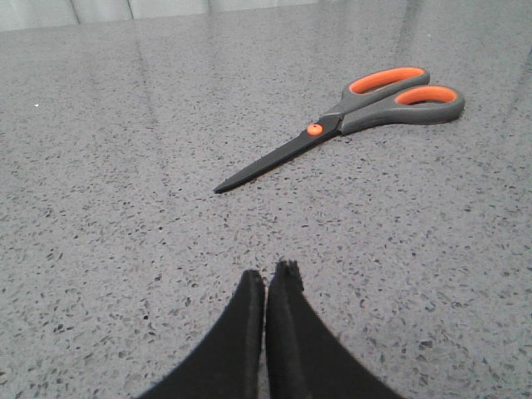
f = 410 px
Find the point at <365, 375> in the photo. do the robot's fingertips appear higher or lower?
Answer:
higher
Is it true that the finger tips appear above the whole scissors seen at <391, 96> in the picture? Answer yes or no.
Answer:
no
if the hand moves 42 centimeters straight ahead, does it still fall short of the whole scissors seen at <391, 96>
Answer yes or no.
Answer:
no
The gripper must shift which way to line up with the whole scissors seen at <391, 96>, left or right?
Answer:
right
